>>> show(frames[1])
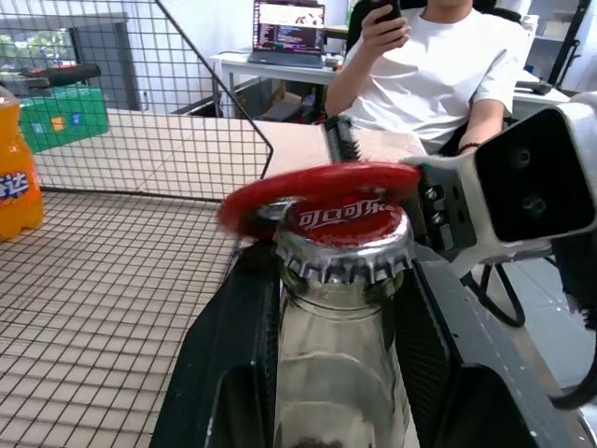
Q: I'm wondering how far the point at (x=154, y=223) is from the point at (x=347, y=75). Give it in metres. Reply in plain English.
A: My estimate is 0.657 m.
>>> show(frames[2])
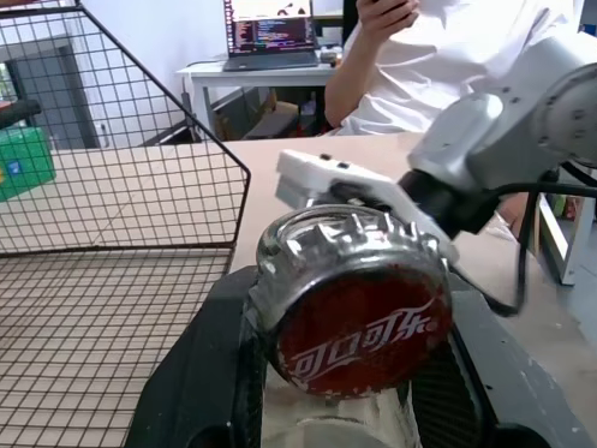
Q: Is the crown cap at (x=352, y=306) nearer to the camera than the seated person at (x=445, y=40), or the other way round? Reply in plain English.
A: The crown cap, by the look of it.
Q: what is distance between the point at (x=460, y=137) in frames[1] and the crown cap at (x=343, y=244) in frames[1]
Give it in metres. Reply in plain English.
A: Close to 0.997 m.
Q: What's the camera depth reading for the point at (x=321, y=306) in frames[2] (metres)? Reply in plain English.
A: 0.061 m, roughly.
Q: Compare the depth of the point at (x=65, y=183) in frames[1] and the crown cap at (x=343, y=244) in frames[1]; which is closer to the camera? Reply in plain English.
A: The crown cap at (x=343, y=244) in frames[1], I think.
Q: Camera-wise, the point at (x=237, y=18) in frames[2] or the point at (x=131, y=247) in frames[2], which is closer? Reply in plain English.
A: The point at (x=131, y=247) in frames[2] sits closer.
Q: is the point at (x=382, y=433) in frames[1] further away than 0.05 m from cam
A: Yes.
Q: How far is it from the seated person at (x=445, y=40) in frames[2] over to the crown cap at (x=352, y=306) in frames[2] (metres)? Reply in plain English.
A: That's roughly 0.990 m.
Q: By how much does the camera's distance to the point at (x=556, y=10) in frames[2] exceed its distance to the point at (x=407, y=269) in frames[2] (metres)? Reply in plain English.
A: That's about 0.877 m.
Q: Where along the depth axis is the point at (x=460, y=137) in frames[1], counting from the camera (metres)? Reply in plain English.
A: Maybe 0.949 m.
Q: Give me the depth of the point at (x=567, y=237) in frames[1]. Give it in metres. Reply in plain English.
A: Around 0.128 m.
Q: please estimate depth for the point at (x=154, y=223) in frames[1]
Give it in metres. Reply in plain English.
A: It's roughly 0.378 m from the lens.
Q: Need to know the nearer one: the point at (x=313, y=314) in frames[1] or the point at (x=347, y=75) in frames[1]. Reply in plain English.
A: The point at (x=313, y=314) in frames[1].
